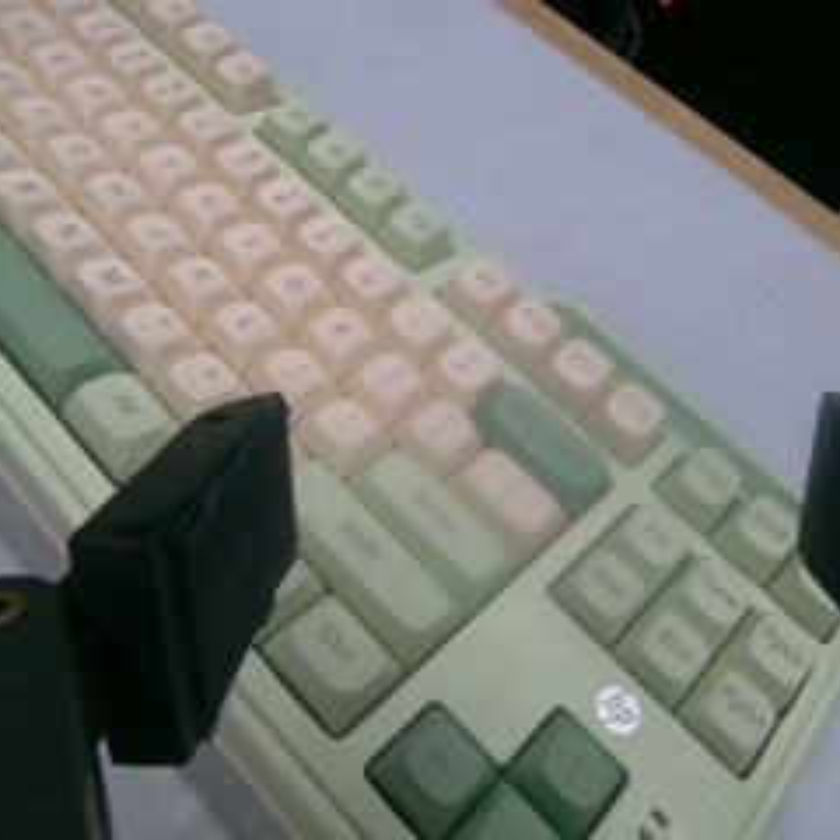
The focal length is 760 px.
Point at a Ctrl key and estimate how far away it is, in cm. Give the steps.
Location: (327, 656)
Edge pixels: (294, 622), (369, 705)
Size in the image = √((369 - 294)² + (705 - 622)²) = 112 px
Physical size ≈ 2.1 cm
Distance from the camera = focal length · physical size / size in the image = 760 · 2.1 / 112 = 14.2 cm
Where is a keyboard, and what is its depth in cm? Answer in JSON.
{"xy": [131, 246], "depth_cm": 19.6}
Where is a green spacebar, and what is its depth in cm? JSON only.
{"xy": [50, 341], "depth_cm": 16.9}
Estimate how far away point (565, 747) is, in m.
0.149
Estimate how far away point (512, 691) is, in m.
0.159
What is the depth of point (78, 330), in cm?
17.4
